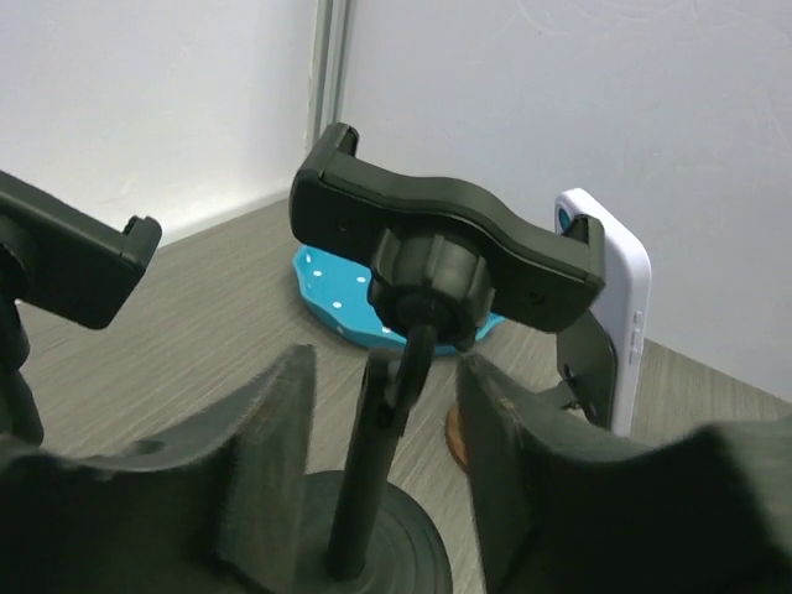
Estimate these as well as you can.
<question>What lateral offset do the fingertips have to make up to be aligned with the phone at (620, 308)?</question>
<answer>Best guess: 0.109 m to the right.</answer>
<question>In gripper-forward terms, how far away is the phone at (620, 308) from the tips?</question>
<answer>0.060 m in the pointing direction.</answer>
